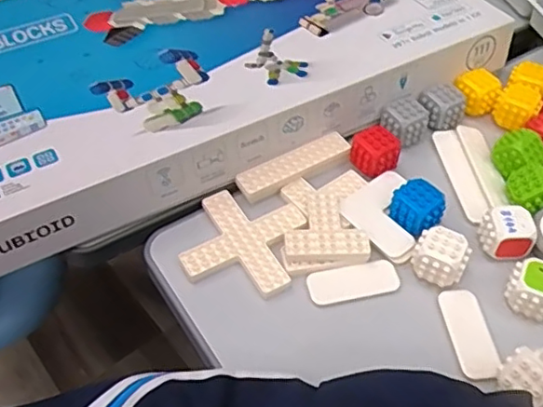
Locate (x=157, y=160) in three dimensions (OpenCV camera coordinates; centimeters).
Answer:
(-8.4, -3.2, 44.3)

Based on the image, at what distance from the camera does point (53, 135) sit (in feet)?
1.50

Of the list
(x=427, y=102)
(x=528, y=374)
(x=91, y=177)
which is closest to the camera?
(x=528, y=374)

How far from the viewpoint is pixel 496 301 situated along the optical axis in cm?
43.7

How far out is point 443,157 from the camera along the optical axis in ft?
1.77

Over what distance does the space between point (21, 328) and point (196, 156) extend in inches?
16.26

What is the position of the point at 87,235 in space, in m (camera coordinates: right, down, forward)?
(-0.139, 0.024, 0.453)

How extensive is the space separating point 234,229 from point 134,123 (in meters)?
0.11

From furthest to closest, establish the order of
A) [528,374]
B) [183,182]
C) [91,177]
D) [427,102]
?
[427,102] > [183,182] > [91,177] > [528,374]

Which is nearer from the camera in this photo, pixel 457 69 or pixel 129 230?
pixel 129 230

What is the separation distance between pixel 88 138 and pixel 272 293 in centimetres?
18.1

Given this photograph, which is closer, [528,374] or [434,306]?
[528,374]

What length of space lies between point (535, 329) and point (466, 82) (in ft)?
0.78

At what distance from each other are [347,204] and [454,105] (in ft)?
0.48

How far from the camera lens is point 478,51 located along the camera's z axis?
0.56 meters

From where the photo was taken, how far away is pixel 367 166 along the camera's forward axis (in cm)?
50.3

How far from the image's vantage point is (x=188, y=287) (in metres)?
0.45

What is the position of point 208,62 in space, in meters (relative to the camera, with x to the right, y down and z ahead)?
(-0.055, -0.123, 0.524)

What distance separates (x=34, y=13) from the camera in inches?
21.87

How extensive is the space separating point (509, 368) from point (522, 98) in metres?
0.27

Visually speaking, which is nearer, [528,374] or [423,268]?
[528,374]

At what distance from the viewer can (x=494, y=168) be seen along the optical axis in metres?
0.52

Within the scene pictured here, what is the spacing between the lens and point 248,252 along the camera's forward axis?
457 millimetres
